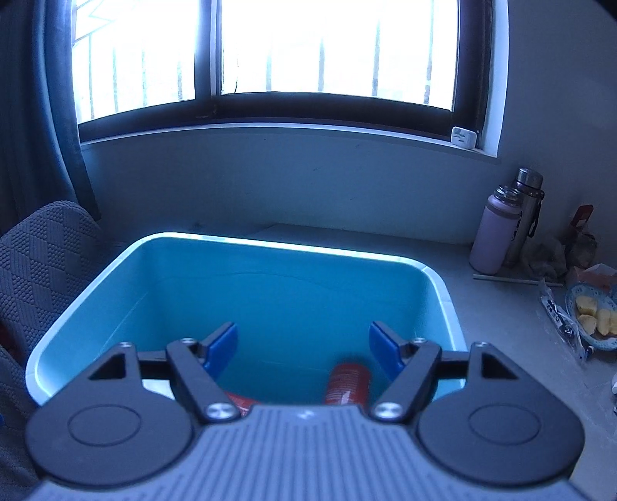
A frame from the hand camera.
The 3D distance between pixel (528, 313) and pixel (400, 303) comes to 40.5 centimeters.
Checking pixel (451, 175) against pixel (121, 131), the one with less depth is pixel (451, 175).
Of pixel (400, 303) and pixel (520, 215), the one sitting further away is pixel (520, 215).
